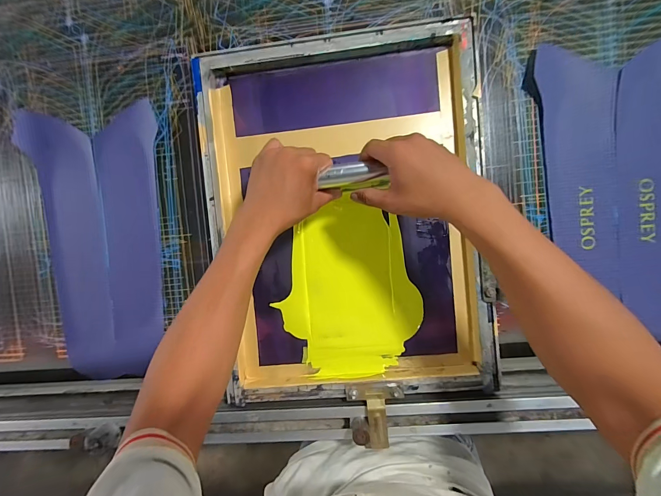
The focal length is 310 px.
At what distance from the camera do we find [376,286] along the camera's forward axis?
1.612ft

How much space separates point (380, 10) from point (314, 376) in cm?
57.0

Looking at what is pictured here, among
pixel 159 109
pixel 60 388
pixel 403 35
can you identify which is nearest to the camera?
pixel 403 35

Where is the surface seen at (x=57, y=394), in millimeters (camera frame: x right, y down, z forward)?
(-479, 257, 550)

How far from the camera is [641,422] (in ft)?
0.796

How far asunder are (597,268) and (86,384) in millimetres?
872

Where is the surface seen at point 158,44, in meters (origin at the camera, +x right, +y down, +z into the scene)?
(-0.274, -0.323, 0.489)

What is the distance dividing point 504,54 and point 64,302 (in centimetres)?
80.5

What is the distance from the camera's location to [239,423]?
523 mm

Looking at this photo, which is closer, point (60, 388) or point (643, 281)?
point (643, 281)

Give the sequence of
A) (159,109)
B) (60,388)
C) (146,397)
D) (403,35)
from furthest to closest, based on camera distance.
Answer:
(60,388)
(159,109)
(403,35)
(146,397)

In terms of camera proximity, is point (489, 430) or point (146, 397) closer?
point (146, 397)

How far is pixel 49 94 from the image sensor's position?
1.667 ft

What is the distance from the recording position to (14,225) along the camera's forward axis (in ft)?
1.750

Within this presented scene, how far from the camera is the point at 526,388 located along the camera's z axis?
47.4 cm

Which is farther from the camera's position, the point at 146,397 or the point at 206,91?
the point at 206,91

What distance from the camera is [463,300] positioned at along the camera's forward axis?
0.483 meters

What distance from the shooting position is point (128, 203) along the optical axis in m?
0.518

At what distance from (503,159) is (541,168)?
55 mm

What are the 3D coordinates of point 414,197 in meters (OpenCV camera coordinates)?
(0.085, -0.050, 0.314)

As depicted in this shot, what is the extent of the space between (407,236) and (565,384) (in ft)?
0.842

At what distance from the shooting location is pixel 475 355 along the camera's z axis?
486 millimetres

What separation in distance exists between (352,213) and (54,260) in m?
0.519
